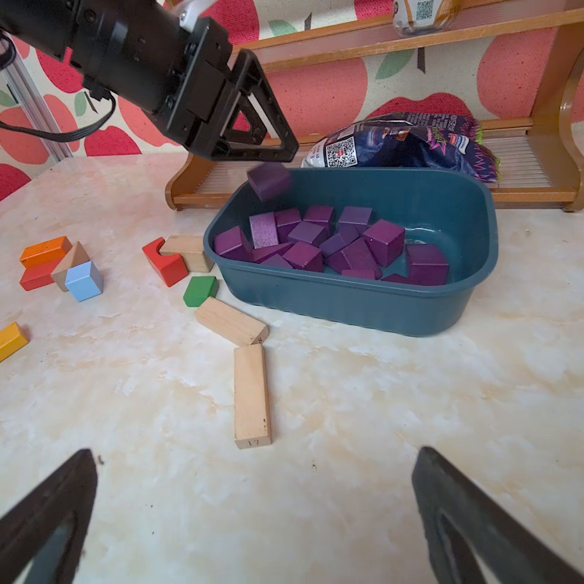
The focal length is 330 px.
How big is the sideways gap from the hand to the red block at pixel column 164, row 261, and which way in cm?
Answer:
left: 10.3 cm
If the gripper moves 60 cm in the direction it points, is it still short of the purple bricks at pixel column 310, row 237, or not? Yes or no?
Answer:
no
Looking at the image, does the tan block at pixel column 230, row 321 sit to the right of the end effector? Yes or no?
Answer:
no
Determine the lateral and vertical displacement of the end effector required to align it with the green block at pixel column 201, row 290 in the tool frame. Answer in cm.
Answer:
left: 5.6 cm, down: 7.6 cm
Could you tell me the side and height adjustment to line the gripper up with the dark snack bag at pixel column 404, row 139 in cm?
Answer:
right: 16.1 cm, up: 5.8 cm
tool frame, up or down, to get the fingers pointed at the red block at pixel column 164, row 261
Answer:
down
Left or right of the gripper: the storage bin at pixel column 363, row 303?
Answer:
right
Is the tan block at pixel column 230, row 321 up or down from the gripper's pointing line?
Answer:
down
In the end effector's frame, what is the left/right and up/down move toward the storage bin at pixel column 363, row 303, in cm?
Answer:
right: 8.7 cm, down: 4.2 cm
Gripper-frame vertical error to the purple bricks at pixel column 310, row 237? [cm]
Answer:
down: 2.7 cm
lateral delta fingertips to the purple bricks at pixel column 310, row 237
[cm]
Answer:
right: 5.9 cm
